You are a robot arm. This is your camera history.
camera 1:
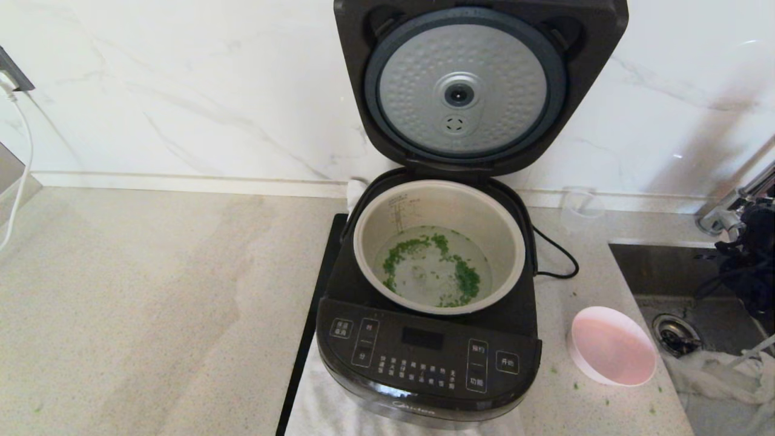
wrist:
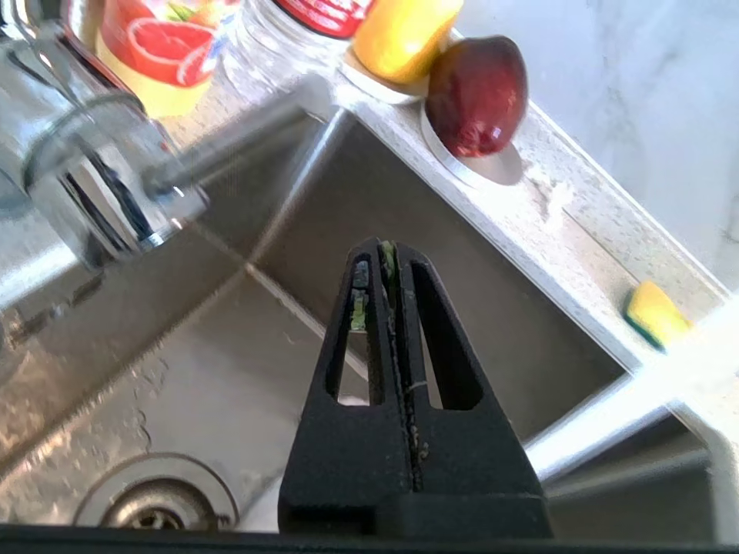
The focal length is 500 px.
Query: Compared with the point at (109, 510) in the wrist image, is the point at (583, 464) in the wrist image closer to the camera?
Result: no
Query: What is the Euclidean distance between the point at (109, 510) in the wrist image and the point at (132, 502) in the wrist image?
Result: 0.016 m
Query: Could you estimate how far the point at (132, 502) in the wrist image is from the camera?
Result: 0.367 m
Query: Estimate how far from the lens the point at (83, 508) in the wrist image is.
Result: 0.353 m
